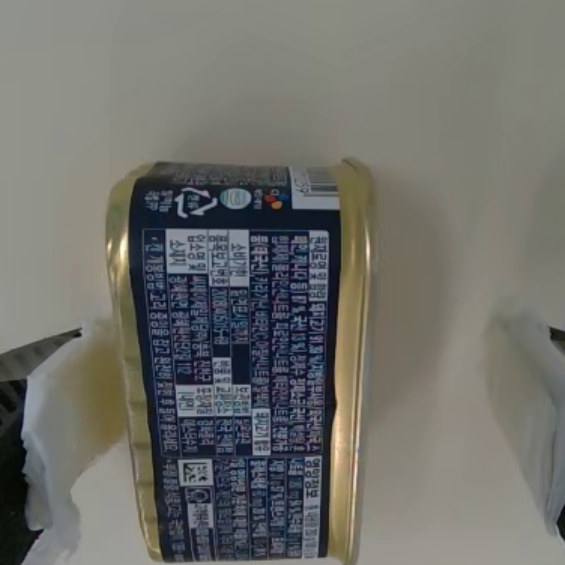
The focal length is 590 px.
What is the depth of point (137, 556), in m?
0.195
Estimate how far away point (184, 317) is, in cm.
11.0
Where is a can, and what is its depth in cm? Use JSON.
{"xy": [242, 265], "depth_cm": 10.9}
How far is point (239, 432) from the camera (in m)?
0.122
